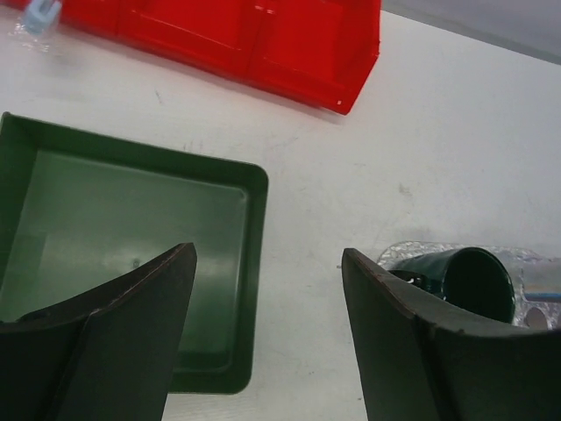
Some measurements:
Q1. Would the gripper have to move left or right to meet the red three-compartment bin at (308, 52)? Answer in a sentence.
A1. Pretty sure it's right.

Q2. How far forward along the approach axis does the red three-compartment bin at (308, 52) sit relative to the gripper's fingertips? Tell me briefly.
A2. 33 centimeters more.

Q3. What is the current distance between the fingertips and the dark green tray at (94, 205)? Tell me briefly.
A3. About 22 centimeters.

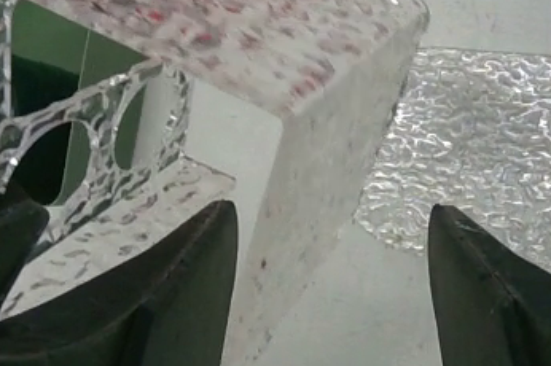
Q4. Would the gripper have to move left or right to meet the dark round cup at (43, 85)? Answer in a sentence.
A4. Pretty sure it's left.

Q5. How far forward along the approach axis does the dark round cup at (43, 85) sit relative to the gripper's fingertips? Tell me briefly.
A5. 19 centimeters more.

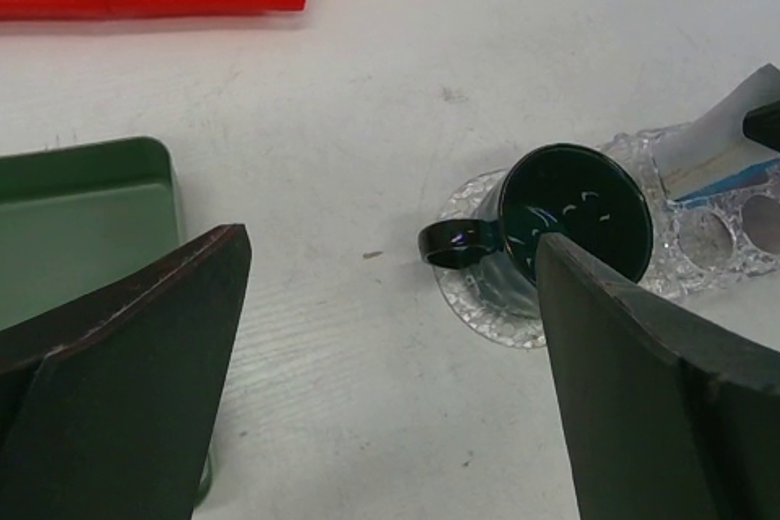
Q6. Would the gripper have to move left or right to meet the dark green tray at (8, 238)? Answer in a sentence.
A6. Pretty sure it's left.

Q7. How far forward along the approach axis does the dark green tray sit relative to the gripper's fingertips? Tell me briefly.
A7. 11 centimeters more.

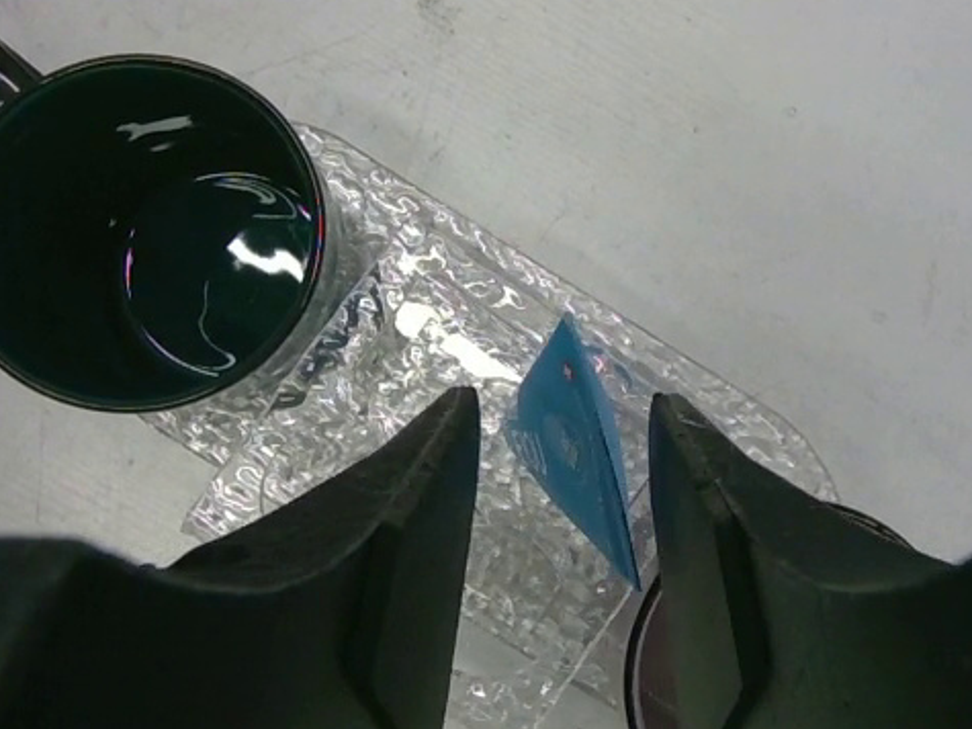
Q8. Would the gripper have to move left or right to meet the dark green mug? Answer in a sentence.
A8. Pretty sure it's left.

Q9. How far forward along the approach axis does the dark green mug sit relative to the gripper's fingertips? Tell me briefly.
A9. 11 centimeters more.

